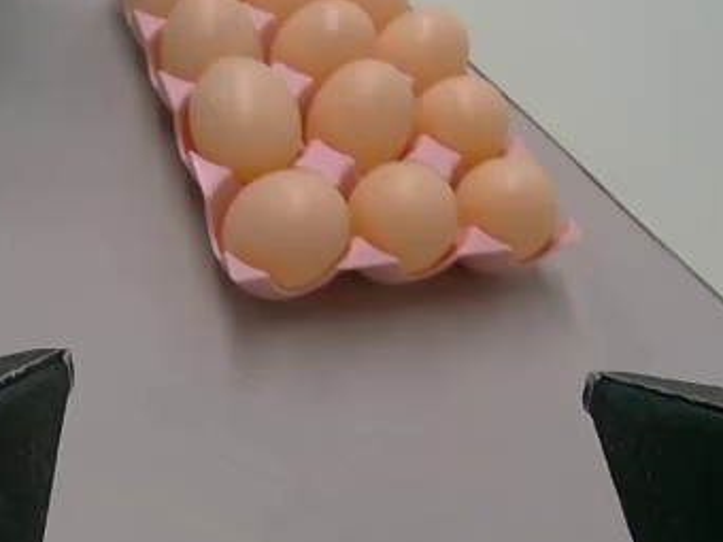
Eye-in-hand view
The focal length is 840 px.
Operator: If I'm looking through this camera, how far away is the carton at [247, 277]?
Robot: 0.268 meters
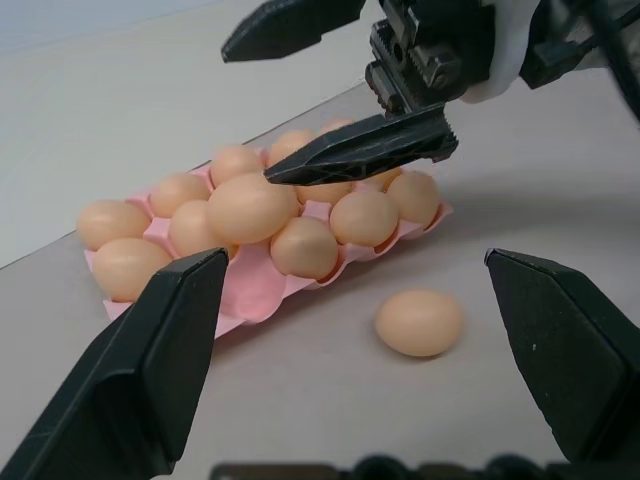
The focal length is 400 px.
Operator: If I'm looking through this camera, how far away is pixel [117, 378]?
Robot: 0.058 meters
